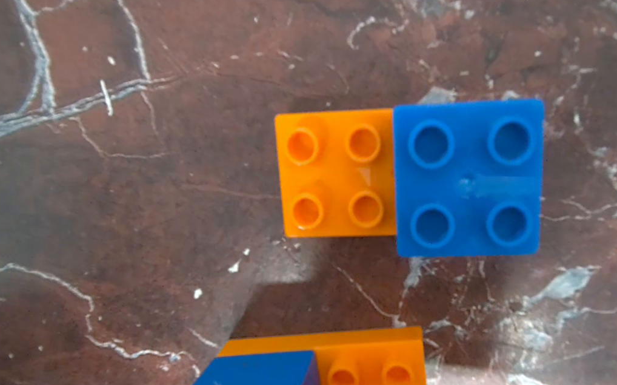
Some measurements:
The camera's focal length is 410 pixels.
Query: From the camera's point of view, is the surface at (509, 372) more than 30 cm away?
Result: No
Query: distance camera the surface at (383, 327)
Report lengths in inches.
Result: 4.9
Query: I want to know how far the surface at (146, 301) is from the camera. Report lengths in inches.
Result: 5.6
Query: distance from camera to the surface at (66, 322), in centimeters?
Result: 15.1
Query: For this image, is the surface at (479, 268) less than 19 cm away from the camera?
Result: Yes
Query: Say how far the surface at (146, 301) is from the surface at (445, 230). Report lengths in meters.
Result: 0.103
